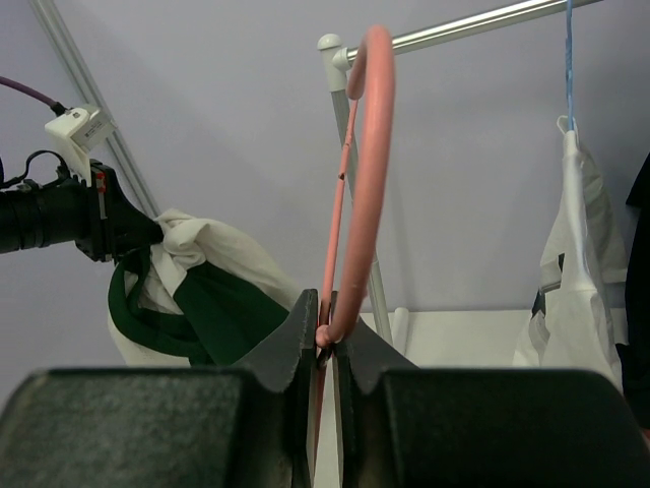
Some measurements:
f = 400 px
### Depth reading at the spot at pixel (150, 343) (inches)?
18.3

### Would you say the spot at pixel (619, 31) is behind the spot at pixel (457, 216), depth-wise, from the camera's view? (Y/N)
N.

### is the spot at pixel (45, 52) further away than 50 in from cam
(Y/N)
N.

### Relative to the spot at pixel (125, 290), how far back does the spot at pixel (252, 163) sit (inches)?
14.6

### From this vantage point, how far off is the spot at pixel (356, 268) (inches)?
3.0

### How far do you reckon the spot at pixel (45, 52) is from the spot at pixel (125, 290) (inches)?
26.1

